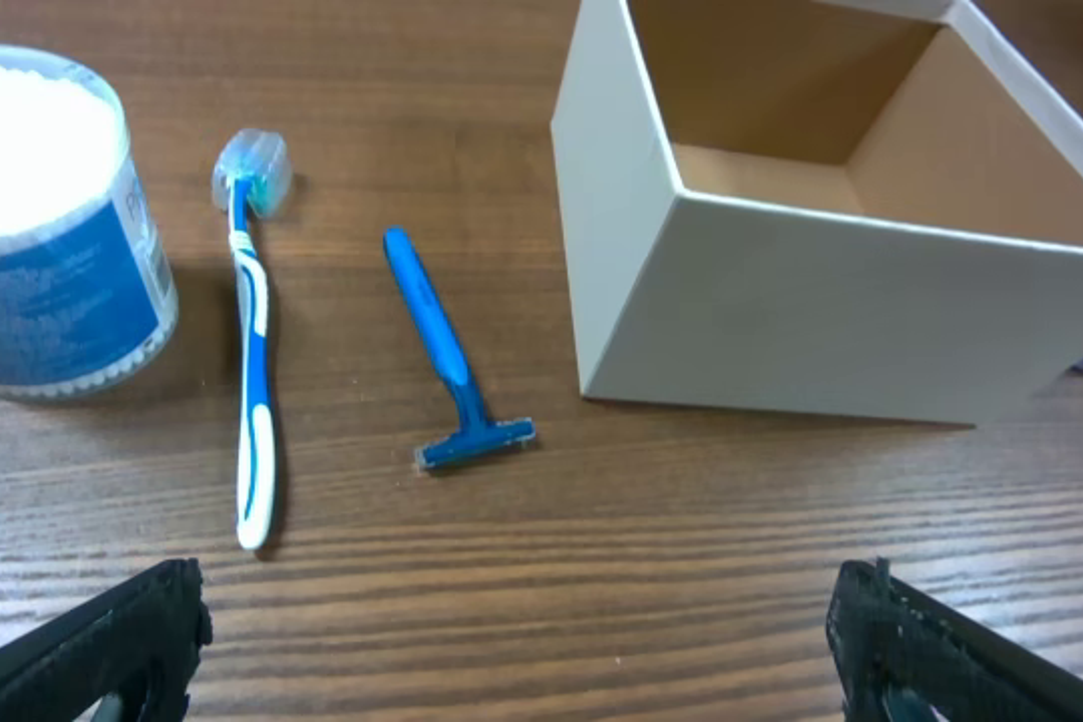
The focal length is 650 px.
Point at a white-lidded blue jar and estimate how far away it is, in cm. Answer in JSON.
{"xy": [23, 261], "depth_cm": 17.2}
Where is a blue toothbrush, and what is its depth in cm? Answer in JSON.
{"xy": [253, 169], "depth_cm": 27.6}
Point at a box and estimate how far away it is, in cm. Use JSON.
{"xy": [865, 229], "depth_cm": 19.9}
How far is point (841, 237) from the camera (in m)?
0.200
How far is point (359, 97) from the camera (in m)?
0.352
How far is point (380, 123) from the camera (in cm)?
34.2
